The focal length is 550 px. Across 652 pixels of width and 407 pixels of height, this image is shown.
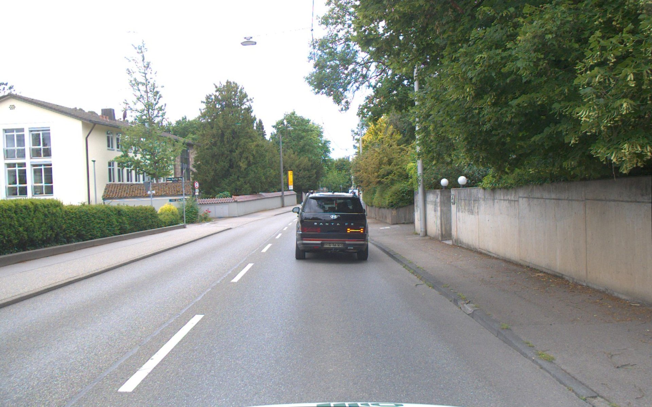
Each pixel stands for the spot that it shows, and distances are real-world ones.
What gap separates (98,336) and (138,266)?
376 inches

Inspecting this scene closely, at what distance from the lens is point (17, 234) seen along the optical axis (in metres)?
15.5

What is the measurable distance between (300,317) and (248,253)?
992cm

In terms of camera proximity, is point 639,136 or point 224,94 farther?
point 224,94

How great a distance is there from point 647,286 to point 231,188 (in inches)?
2112

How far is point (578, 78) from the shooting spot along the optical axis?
5235 millimetres

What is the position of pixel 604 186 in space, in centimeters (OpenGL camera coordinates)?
(391, 19, -785)

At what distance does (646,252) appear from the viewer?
6.92m

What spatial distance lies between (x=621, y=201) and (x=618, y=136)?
7.41 feet

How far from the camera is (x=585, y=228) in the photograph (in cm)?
846

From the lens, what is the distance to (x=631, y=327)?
20.0 ft

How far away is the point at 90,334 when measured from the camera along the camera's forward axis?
6737 mm

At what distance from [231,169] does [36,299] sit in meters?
51.7

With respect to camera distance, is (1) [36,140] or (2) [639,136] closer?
(2) [639,136]

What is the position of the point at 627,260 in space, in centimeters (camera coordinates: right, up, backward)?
(398, -78, -738)

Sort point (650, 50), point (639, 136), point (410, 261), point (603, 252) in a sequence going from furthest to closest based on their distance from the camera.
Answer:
point (410, 261) > point (603, 252) > point (639, 136) > point (650, 50)

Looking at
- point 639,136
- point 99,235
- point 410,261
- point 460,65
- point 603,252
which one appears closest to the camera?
point 639,136

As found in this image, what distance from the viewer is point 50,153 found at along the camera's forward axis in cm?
4865

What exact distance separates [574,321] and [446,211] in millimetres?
11163

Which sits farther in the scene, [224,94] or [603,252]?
[224,94]

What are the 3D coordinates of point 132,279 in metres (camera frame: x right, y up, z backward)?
(-4.53, -1.72, -12.49)

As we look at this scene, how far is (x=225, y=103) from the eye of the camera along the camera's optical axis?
59.7 metres

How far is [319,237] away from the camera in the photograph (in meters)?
13.1
